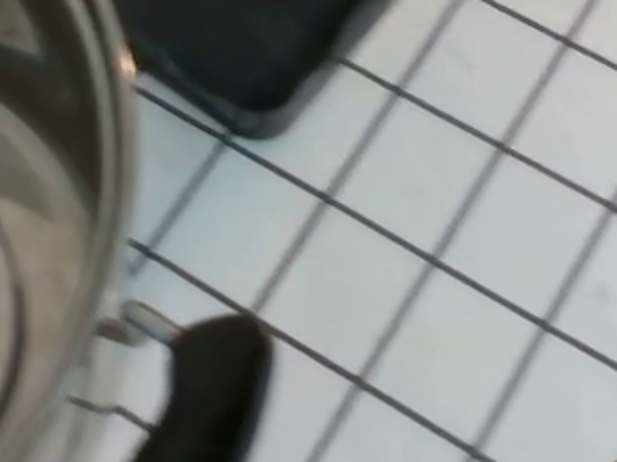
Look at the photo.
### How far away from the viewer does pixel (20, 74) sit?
39.2 centimeters

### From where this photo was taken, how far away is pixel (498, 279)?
41.2 centimeters

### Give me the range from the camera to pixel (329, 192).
42.5 centimeters

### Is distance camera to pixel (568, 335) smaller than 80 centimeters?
yep

